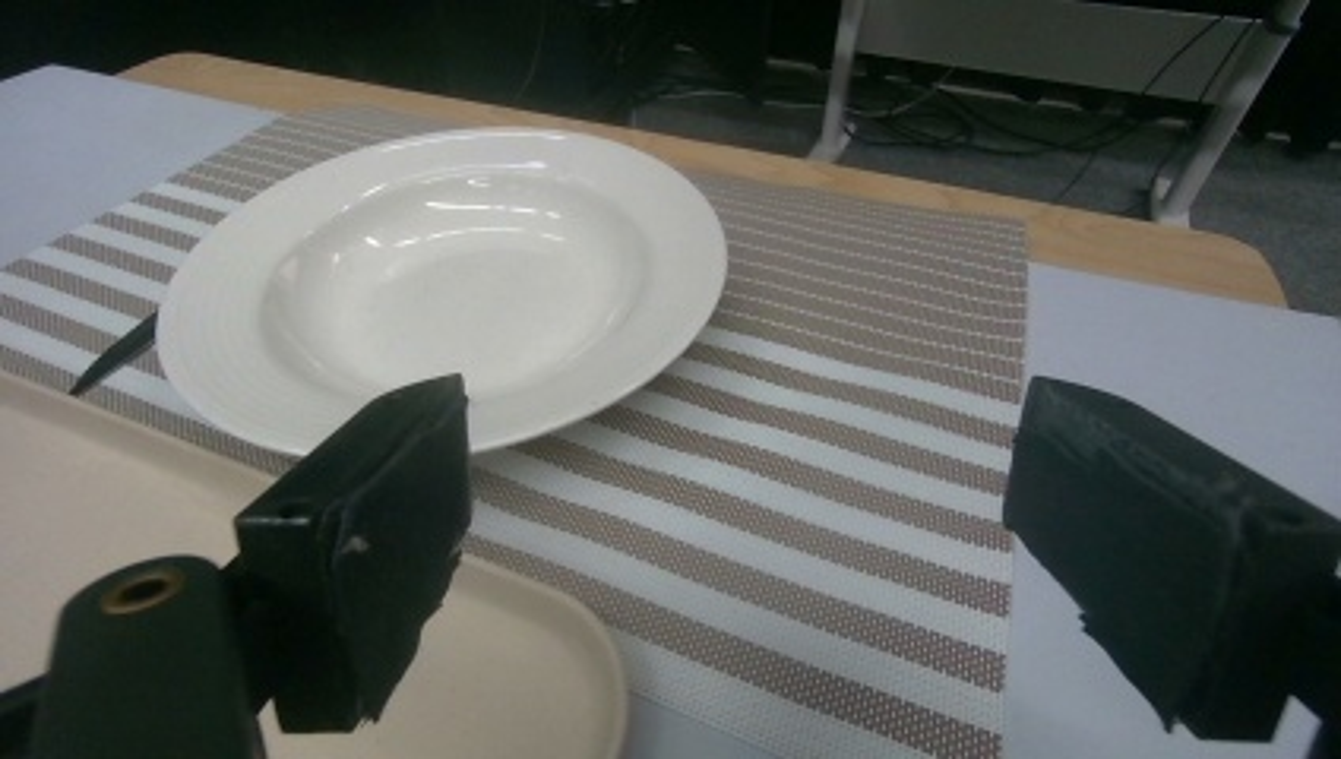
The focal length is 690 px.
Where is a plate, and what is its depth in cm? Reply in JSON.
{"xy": [501, 257], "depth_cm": 31.3}
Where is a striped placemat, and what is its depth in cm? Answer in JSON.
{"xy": [760, 513], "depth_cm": 22.4}
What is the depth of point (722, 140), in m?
1.76
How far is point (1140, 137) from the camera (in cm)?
174.8
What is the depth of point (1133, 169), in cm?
163.4
